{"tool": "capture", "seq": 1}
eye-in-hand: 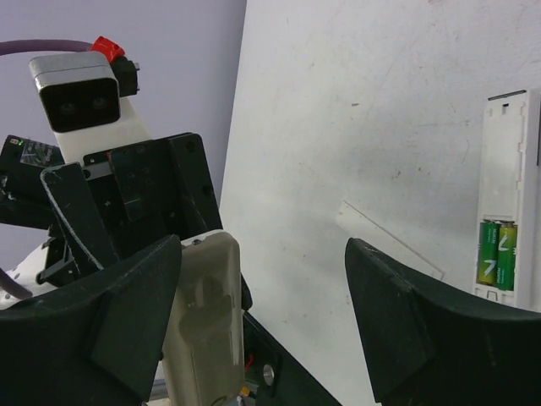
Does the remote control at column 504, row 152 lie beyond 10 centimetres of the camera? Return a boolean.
True

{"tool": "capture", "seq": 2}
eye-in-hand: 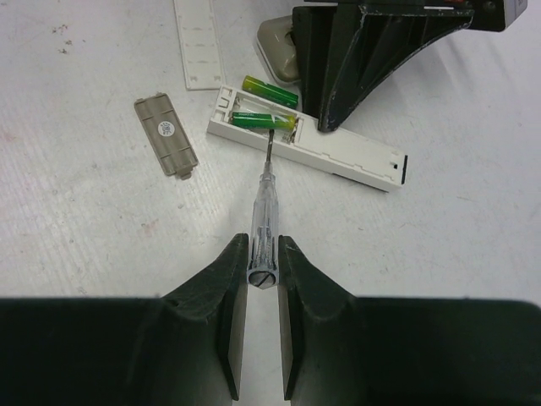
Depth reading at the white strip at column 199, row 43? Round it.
25 centimetres.

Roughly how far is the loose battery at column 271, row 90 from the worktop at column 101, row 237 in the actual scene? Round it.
16 centimetres.

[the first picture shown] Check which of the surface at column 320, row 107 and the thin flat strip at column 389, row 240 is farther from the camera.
The surface at column 320, row 107.

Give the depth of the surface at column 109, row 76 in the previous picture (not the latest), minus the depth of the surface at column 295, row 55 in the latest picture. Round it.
-5 centimetres.

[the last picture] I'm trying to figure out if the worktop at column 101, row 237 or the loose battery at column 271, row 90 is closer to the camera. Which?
The worktop.

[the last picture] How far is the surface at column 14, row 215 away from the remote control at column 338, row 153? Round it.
21 centimetres.

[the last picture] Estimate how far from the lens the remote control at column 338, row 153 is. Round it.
24 centimetres.

